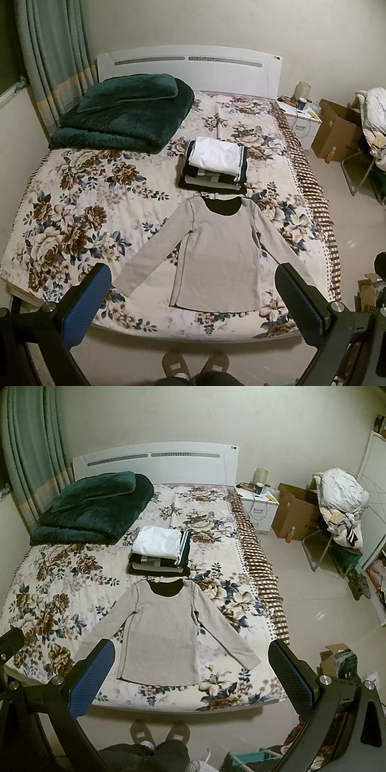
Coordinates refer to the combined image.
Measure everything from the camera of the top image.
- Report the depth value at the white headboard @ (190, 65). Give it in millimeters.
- roughly 1517 mm
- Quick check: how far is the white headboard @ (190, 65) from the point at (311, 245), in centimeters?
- roughly 165.6 cm
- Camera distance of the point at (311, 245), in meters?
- roughly 0.719 m
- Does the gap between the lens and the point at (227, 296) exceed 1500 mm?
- no
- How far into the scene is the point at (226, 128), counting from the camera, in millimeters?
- roughly 1234 mm
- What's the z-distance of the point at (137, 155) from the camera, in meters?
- roughly 1.041 m
